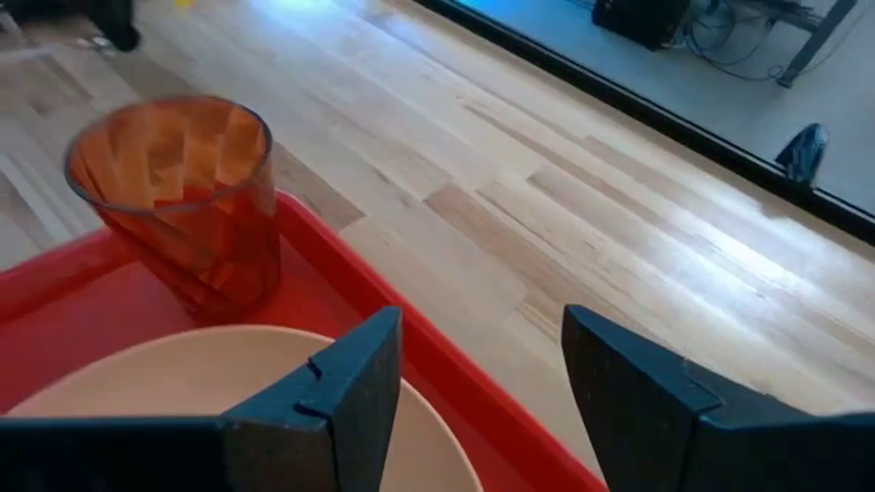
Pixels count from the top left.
### how much further does the gripper need to advance to be level with the tray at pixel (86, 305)
No need to be exact.
That'd be 15 centimetres.

### please estimate depth for the plate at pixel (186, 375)
No need to be exact.
Its depth is about 24 centimetres.

### Does the end effector have to travel left to line up with the plate?
Yes

### need to line the fingers up with the tray, which way, left or right?
I'd say left.

### Estimate the vertical offset, in the gripper's own frame, from the end-effector axis to the plate. No need to be exact.
A correction of 9 centimetres down.

